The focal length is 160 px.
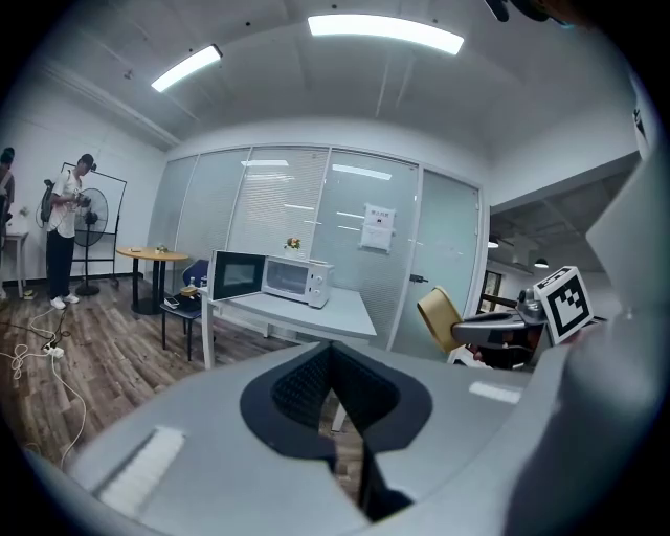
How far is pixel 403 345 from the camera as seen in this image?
1.693 m

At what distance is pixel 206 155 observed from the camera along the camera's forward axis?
5.932 feet

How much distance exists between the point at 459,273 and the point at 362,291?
1241 millimetres

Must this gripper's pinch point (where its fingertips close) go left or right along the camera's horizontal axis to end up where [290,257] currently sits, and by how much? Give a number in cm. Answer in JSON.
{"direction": "left", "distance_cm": 28.7}

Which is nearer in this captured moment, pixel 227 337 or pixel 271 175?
pixel 227 337

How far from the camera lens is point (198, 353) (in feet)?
3.505

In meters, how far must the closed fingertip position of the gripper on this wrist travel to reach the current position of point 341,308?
0.924

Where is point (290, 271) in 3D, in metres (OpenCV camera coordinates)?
(-0.261, 0.040, 0.968)

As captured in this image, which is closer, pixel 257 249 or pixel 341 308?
pixel 341 308

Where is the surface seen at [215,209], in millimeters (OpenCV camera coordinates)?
(-1590, -754, 1797)

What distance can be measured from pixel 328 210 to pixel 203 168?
2149 mm

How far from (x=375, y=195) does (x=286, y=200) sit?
3.377 ft

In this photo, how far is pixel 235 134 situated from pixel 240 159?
568 mm

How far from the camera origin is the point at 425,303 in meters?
0.232

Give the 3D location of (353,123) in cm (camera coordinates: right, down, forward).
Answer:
(27.9, -189.1, 166.7)

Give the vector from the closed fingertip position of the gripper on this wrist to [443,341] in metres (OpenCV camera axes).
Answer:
(0.164, 0.065, 0.091)

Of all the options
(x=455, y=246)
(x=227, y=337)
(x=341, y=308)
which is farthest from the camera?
(x=455, y=246)

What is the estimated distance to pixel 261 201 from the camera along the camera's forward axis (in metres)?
1.759

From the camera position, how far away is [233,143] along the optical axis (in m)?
1.769

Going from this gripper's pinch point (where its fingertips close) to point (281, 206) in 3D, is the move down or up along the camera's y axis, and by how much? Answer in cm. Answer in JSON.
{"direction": "up", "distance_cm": 74.1}

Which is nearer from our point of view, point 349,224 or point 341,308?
point 341,308

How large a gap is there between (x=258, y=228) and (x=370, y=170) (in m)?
1.503

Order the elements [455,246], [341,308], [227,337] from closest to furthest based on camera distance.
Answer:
[341,308], [227,337], [455,246]

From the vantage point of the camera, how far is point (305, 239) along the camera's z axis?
1728 millimetres

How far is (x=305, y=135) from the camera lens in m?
1.712

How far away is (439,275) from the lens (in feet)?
5.433

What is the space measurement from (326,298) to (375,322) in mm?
986
